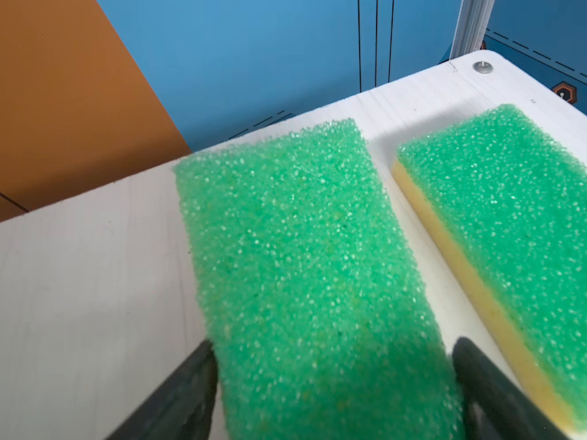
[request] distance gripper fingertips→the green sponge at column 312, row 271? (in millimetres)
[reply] 26 millimetres
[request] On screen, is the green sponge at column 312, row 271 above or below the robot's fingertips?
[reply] above
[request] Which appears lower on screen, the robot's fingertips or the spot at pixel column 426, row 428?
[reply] the spot at pixel column 426, row 428
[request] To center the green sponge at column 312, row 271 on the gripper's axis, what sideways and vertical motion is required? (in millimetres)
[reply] left: 7 millimetres; up: 21 millimetres
